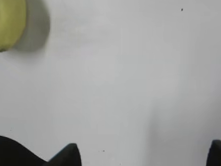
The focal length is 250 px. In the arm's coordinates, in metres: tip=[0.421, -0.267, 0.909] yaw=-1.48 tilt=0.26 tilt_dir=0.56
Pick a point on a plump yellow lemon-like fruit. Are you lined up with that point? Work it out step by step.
Plump yellow lemon-like fruit: at (3, 22)
Going straight down, the gripper lands at: (158, 110)
Error right in the image ~ -0.132 m
Error up in the image ~ 0.082 m
Image right, in the arm's axes = (cos(yaw), sin(yaw)) = (cos(-1.48), sin(-1.48)) = (0.091, -0.996)
Image up, in the arm's axes = (-sin(yaw), cos(yaw)) = (0.996, 0.091)
Move = error right * image right + error up * image up = -0.132 * (0.091, -0.996) + 0.082 * (0.996, 0.091) = (0.070, 0.139) m
New position = tip + move = (0.421, -0.267) + (0.070, 0.139) = (0.491, -0.128) m
Length of the move = sqrt(0.070**2 + 0.139**2) = 0.156 m
Lined up (within 0.02 m)? 0.156 >= 0.02, so no
